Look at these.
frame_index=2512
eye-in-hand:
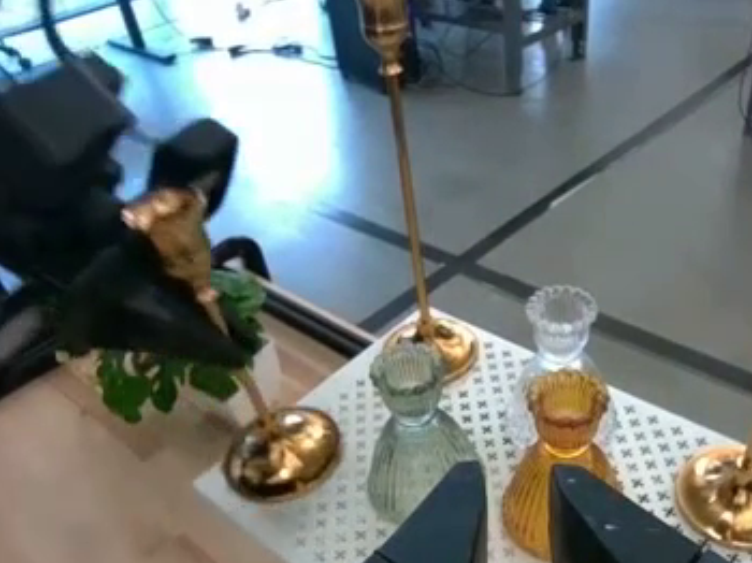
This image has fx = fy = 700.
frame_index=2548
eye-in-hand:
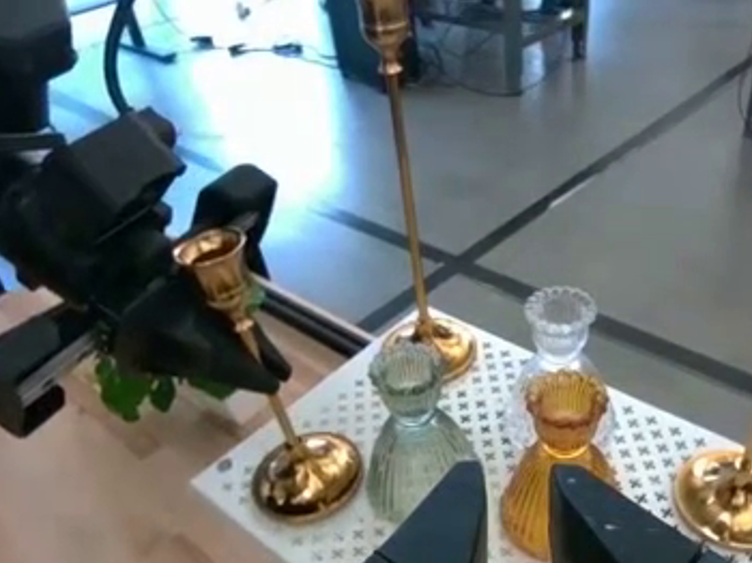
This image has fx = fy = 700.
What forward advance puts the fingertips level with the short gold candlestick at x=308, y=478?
Approximately 26.3 centimetres
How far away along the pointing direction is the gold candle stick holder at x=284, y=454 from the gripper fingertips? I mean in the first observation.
Approximately 27.1 centimetres
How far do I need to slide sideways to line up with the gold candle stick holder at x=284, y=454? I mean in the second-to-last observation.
11.6 centimetres left
